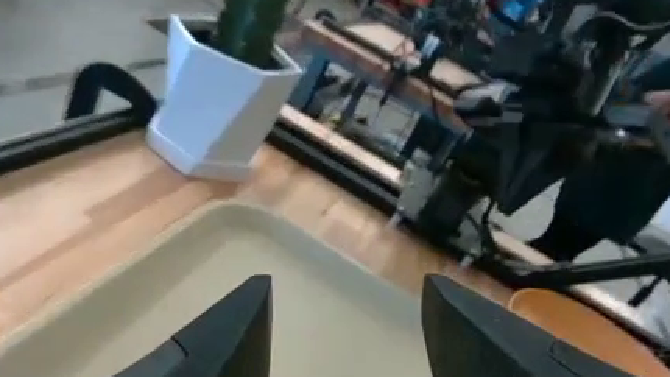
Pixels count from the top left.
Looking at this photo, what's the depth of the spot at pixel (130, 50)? ~316.3 cm.
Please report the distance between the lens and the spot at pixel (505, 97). ~45.6 cm.
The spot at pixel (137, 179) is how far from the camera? ~49.2 cm.
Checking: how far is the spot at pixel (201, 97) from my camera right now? ~50.1 cm.
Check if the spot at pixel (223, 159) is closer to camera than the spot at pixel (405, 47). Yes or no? Yes.
